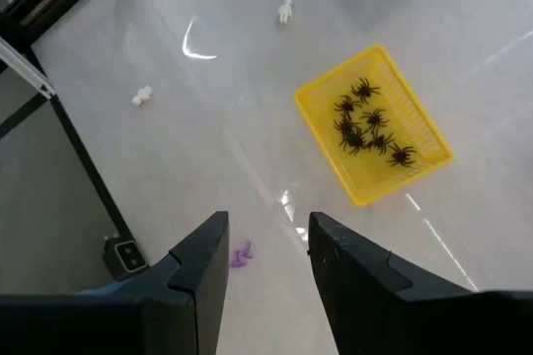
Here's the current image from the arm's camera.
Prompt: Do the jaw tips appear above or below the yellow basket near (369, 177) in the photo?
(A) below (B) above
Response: (A)

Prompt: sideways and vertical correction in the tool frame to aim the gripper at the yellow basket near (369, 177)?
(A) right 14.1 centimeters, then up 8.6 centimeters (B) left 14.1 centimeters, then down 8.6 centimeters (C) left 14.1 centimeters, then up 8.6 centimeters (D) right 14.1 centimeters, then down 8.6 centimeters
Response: (D)

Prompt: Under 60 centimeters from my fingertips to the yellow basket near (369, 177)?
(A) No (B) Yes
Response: (B)

